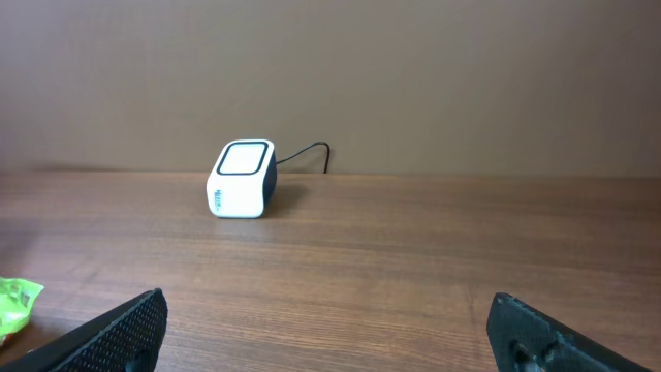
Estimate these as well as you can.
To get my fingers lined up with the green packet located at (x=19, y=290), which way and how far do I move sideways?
11.6 inches to the left
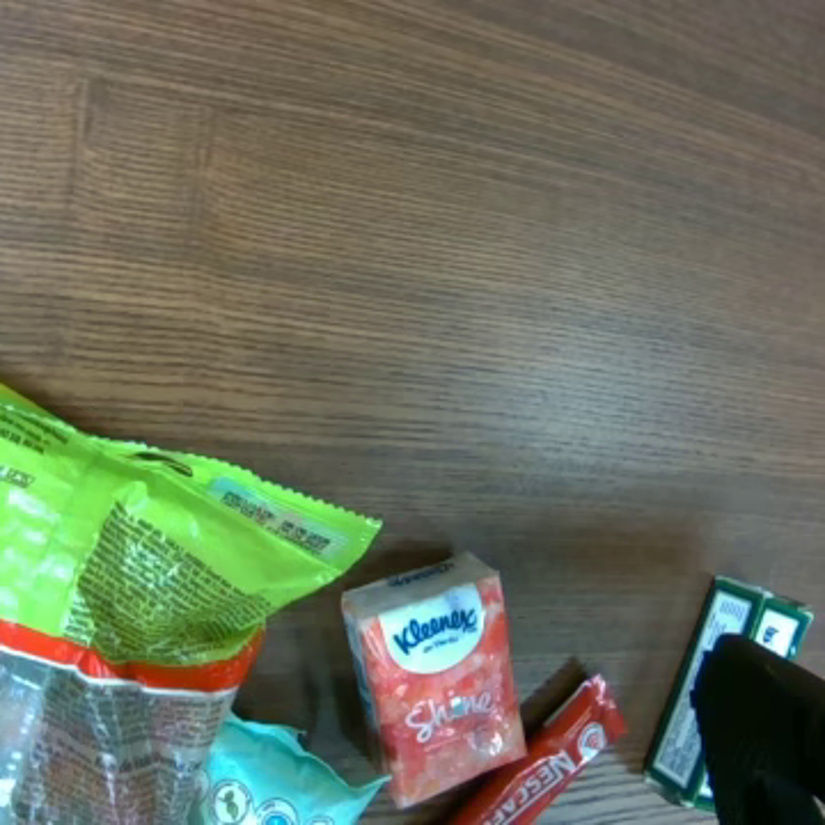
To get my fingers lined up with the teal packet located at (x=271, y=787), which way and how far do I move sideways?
0.7 inches to the left
